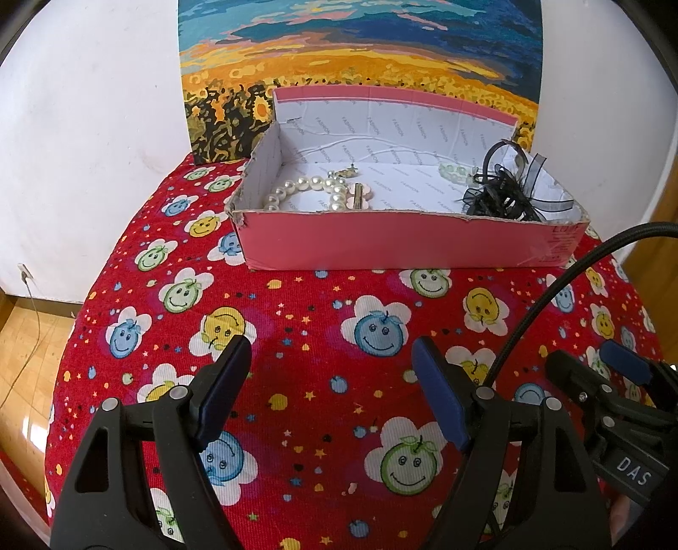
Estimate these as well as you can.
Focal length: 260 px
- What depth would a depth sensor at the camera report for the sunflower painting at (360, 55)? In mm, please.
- 223 mm
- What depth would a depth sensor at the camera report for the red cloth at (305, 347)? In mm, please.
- 134 mm
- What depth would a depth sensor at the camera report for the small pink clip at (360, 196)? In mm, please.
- 209 mm
